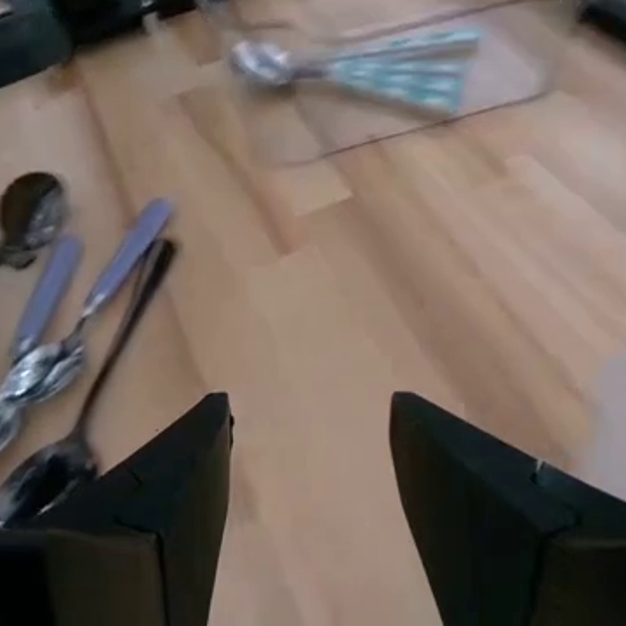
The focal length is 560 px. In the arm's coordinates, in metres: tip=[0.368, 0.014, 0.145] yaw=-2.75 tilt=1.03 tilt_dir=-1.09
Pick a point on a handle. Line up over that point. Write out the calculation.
Handle: pixel (155, 216)
Where the gripper would land: (341, 593)
Error right in the picture ≈ -0.106 m
Error up in the picture ≈ 0.229 m
Picture right, in the arm's axes = (cos(yaw), sin(yaw)) = (cos(-2.75), sin(-2.75)) = (-0.924, -0.382)
Picture up, in the arm's axes = (-sin(yaw), cos(yaw)) = (0.382, -0.924)
Move = error right · picture right + error up · picture up = -0.106 · (-0.924, -0.382) + 0.229 · (0.382, -0.924) = (0.185, -0.171) m
New position = tip + move = (0.368, 0.014) + (0.185, -0.171) = (0.553, -0.157) m
Distance to move = √(0.185² + (-0.171)²) = 0.252 m
Already lined up (within 0.02 m)? 0.252 ≥ 0.02, so no
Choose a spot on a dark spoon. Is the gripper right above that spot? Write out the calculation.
Dark spoon: pixel (32, 202)
Where the gripper would land: (341, 593)
Error right in the picture ≈ -0.187 m
Error up in the picture ≈ 0.236 m
Picture right, in the arm's axes = (cos(yaw), sin(yaw)) = (cos(-2.75), sin(-2.75)) = (-0.924, -0.382)
Picture up, in the arm's axes = (-sin(yaw), cos(yaw)) = (0.382, -0.924)
Move = error right · picture right + error up · picture up = -0.187 · (-0.924, -0.382) + 0.236 · (0.382, -0.924) = (0.263, -0.147) m
New position = tip + move = (0.368, 0.014) + (0.263, -0.147) = (0.631, -0.133) m
Distance to move = √(0.263² + (-0.147)²) = 0.301 m
Lined up (within 0.02 m)? 0.301 ≥ 0.02, so no
